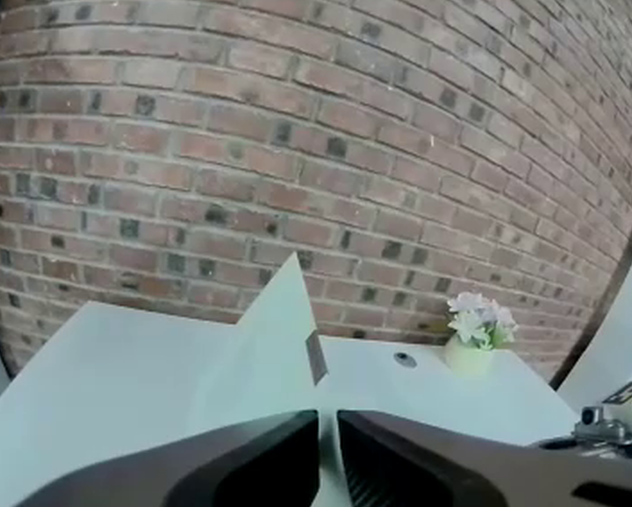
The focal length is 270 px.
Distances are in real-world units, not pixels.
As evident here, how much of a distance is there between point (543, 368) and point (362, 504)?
1362 mm

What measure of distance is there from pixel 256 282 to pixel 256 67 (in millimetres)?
419

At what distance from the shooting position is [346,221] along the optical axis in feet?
1.829

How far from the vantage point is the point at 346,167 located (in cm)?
52.0

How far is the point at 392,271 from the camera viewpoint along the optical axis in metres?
0.614

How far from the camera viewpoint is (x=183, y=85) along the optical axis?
1.391 feet

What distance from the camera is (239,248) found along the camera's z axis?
1.779ft

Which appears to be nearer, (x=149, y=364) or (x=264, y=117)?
(x=149, y=364)

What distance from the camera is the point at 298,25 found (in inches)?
16.36

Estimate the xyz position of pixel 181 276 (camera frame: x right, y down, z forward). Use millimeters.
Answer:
(-285, 46, 542)

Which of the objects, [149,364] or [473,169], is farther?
[473,169]

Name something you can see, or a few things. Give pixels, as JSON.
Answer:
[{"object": "thin green lid", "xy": [283, 348]}]

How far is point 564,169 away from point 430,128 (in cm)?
48.1

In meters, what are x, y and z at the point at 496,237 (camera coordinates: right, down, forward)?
(0.477, -0.050, 0.628)

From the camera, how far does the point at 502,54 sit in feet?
1.529

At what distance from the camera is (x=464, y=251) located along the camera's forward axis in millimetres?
628

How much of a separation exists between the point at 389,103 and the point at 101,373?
705 millimetres
